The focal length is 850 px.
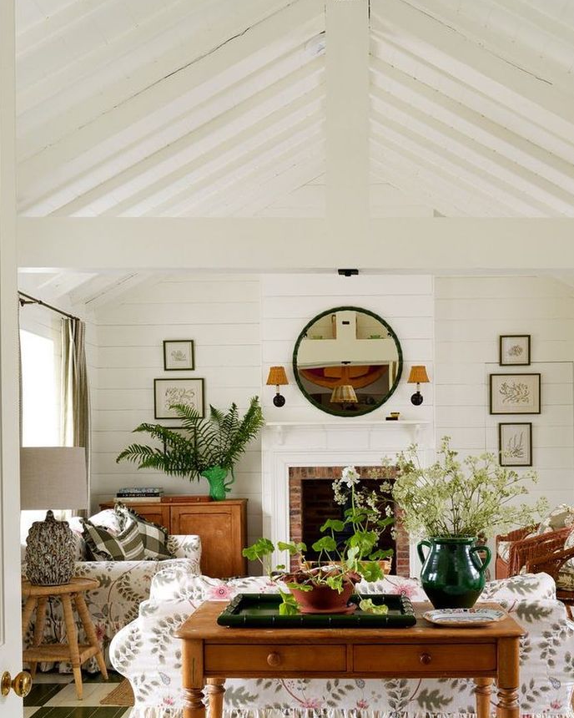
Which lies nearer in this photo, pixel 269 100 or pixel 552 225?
pixel 552 225

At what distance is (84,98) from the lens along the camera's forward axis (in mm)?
4530

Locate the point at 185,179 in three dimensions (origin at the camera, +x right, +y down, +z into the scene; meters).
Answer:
(-0.70, -1.24, 6.10)

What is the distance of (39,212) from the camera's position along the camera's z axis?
522 cm

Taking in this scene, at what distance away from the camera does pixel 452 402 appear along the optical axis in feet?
25.5

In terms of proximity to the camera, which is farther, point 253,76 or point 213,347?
point 213,347

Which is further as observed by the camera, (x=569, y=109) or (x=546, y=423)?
(x=546, y=423)

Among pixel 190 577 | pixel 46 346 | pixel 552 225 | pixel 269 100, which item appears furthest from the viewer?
pixel 46 346

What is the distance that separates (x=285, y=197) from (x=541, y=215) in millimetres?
2427

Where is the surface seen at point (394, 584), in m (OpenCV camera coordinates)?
(0.51, 1.07, 3.96)

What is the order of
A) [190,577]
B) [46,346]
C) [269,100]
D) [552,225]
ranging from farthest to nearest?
[46,346], [269,100], [552,225], [190,577]

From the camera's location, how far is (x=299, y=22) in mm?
4627

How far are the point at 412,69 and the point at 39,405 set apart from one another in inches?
149

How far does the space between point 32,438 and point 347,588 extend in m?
4.28

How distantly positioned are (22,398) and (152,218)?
7.75 feet

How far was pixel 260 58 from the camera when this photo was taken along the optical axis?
4.87 m

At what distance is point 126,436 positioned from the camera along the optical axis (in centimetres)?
803

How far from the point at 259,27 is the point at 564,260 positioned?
202 centimetres

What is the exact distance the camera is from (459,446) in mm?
7720

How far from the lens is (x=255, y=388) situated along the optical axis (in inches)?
313

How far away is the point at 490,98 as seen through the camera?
4.83 m

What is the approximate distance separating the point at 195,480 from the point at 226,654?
5.15 meters

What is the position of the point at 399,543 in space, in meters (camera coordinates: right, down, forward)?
(1.02, 1.68, 7.60)
